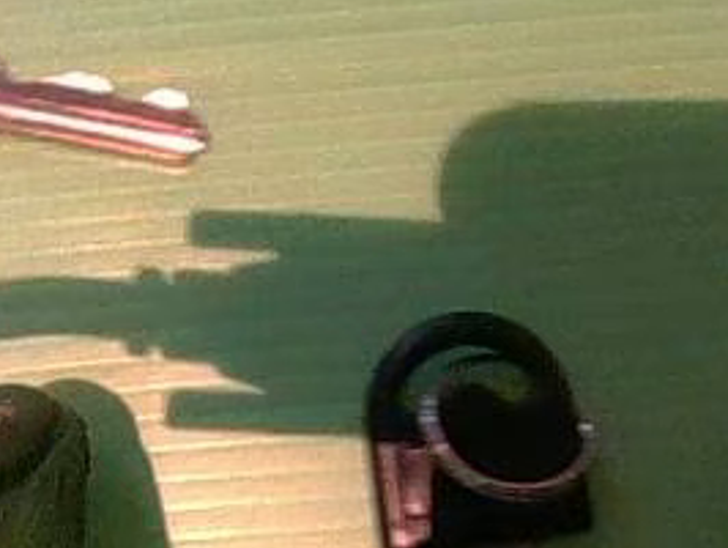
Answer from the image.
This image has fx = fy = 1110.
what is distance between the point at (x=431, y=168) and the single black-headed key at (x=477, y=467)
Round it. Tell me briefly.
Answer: Approximately 3 centimeters.
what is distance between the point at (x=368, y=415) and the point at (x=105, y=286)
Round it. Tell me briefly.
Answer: Approximately 3 centimeters.
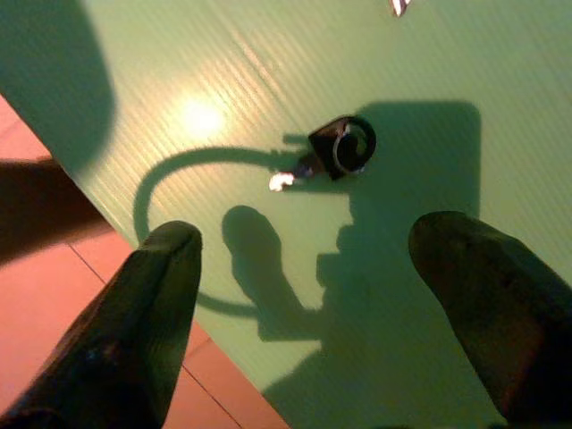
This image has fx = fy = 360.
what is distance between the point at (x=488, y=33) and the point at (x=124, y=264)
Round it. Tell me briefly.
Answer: Approximately 14 centimeters.
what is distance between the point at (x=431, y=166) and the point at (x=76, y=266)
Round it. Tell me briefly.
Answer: Approximately 73 centimeters.
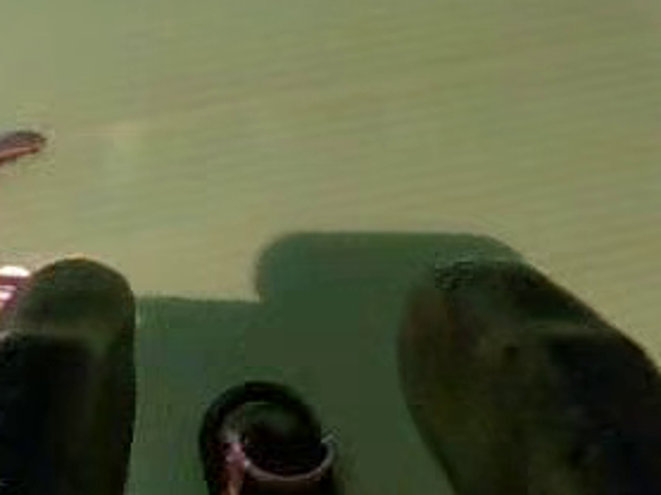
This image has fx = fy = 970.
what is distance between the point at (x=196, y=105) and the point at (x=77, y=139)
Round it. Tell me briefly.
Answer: Approximately 2 centimeters.
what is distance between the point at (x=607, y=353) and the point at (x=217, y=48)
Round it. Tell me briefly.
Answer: Approximately 11 centimeters.
